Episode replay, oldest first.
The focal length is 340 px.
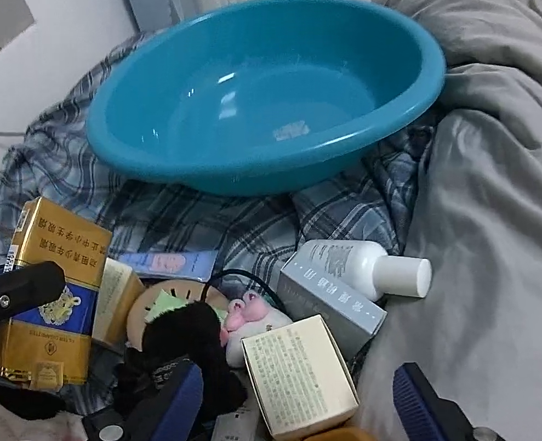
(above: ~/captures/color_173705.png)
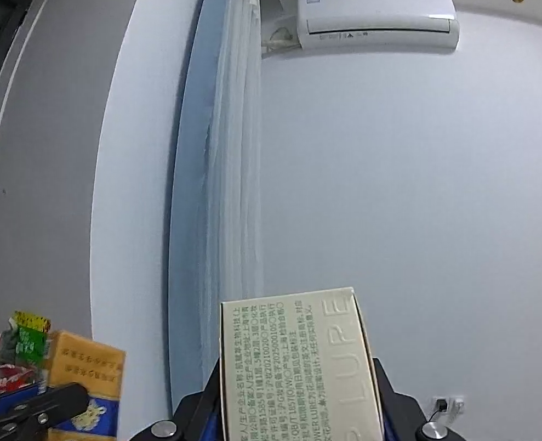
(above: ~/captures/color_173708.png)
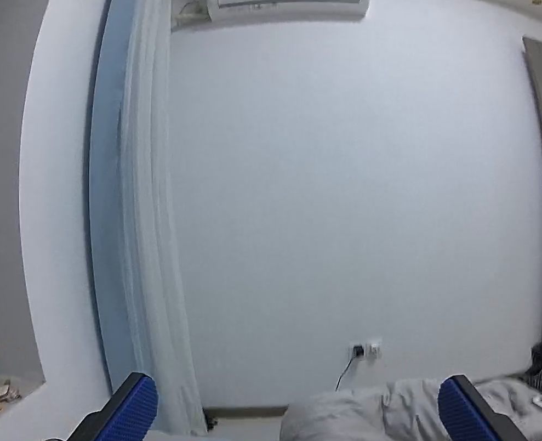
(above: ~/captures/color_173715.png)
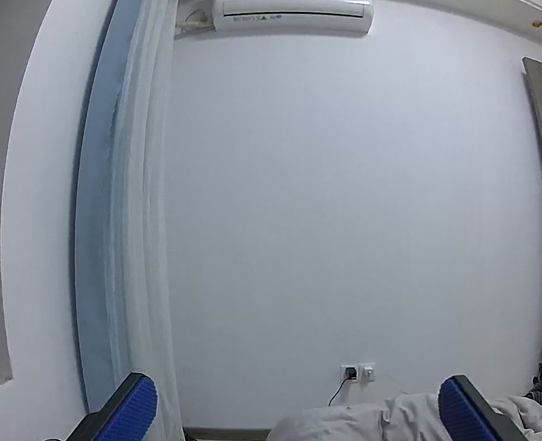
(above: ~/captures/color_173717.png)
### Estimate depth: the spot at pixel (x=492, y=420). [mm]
Around 69 mm

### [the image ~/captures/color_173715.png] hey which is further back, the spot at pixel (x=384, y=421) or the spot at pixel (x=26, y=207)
The spot at pixel (x=26, y=207)

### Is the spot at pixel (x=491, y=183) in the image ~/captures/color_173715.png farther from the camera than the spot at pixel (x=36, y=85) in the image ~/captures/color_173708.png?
Yes

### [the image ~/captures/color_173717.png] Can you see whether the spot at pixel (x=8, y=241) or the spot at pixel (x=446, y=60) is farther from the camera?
The spot at pixel (x=446, y=60)

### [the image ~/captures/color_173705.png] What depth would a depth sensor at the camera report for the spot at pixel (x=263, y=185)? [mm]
Around 256 mm

